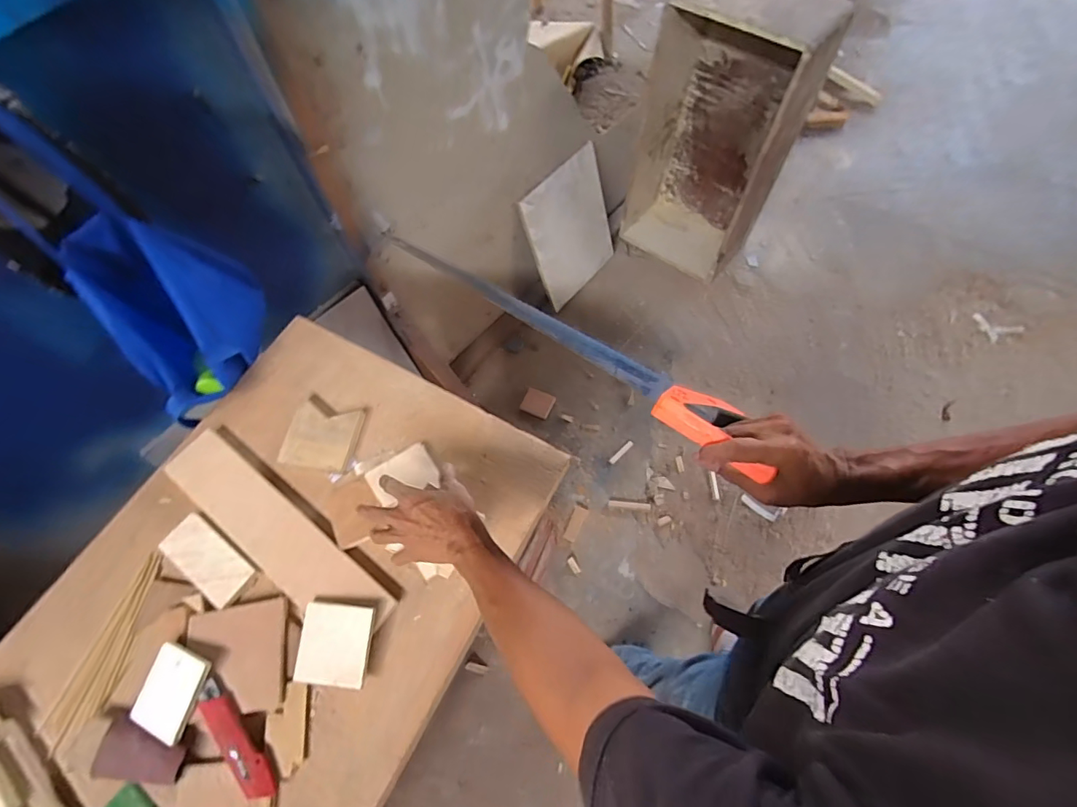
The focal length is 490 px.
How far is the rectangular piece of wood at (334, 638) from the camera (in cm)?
61.1
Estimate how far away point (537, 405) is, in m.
1.62
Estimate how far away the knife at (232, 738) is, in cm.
57.6
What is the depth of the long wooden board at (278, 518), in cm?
68.0
